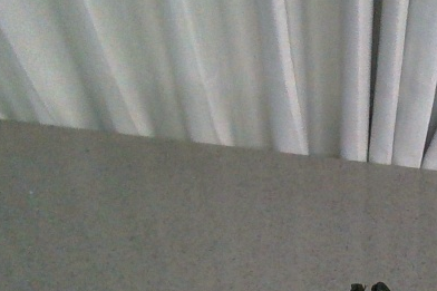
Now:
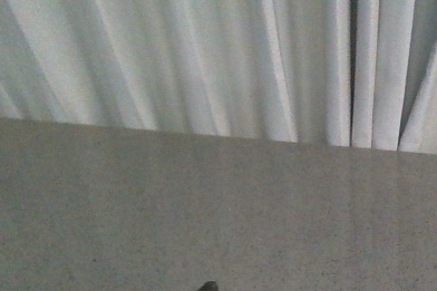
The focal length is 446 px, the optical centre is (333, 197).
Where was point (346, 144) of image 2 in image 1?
[362, 158]
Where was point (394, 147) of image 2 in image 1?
[417, 164]
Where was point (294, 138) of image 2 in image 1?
[305, 150]
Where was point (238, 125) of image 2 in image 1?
[242, 133]
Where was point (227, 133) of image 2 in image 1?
[230, 141]
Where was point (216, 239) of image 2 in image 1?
[218, 280]
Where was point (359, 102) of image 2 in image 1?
[380, 114]
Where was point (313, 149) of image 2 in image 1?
[327, 165]
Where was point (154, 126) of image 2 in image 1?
[149, 132]
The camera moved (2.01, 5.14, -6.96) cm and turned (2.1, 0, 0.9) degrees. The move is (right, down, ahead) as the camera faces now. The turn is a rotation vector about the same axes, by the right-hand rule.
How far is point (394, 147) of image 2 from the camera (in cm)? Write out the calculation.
Match in image 1: (417, 164)
Lens distortion: small
Corrected for the turn = (417, 164) rotated by (-2.1, 0, -0.9) degrees = (416, 179)
Parallax in y = 179 − 147 = 32 px
Pixels from centre = 179 − 197 = -18 px
Depth = (focal length × move down − pixels from centre × move ahead) ÷ parallax = (446 × 5.14 − (-18) × (-6.96)) ÷ 32 = (2292.44 − 125.28) ÷ 32 = 2167.16 ÷ 32 = 67.7 cm
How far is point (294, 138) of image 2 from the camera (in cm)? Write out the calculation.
Match in image 1: (305, 150)
Lens distortion: small
Corrected for the turn = (305, 150) rotated by (-2.1, 0, -0.9) degrees = (304, 167)
Parallax in y = 167 − 138 = 29 px
Pixels from centre = 167 − 197 = -30 px
Depth = (focal length × move down − pixels from centre × move ahead) ÷ parallax = (446 × 5.14 − (-30) × (-6.96)) ÷ 29 = (2292.44 − 208.8) ÷ 29 = 2083.64 ÷ 29 = 71.8 cm
